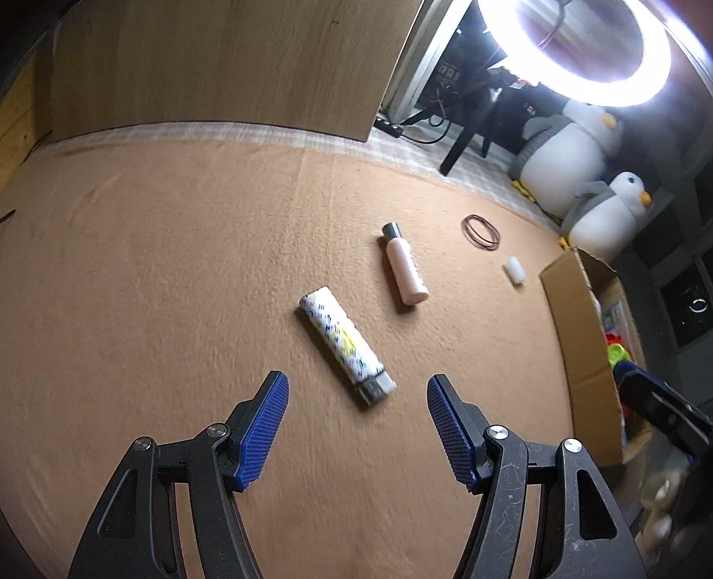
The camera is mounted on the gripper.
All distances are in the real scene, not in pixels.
Can you estimate how far point [573, 239] is from point [330, 502]?
=> approx 49.2 cm
How far away from the viewer does point [302, 127] sit?
=> It's about 28.7 cm away.
Roughly how far is point [530, 309] from point [332, 188] in the actual scene?
=> Roughly 24.7 cm in a straight line.
Okay, point [330, 502] versus point [332, 188]: which one's closer to the camera?
=> It looks like point [330, 502] is nearer.
Tell me the distance from the viewpoint to point [530, 309].
=> It's roughly 26.3 cm from the lens.
When you look at this photo, can you tell me which of the two, point [573, 239] or point [170, 397], is positioned farther away from the camera that took it?
=> Point [573, 239] is the more distant one.
